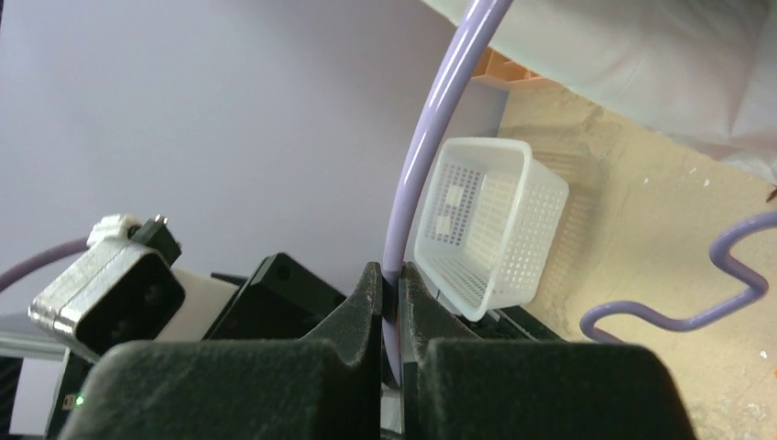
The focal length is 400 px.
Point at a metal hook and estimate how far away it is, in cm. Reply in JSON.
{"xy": [732, 306], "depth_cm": 34.6}
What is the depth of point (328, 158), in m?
0.82
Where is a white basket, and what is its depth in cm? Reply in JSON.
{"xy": [495, 202], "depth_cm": 77.1}
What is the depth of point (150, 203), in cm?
76.7
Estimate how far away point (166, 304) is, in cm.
17.2
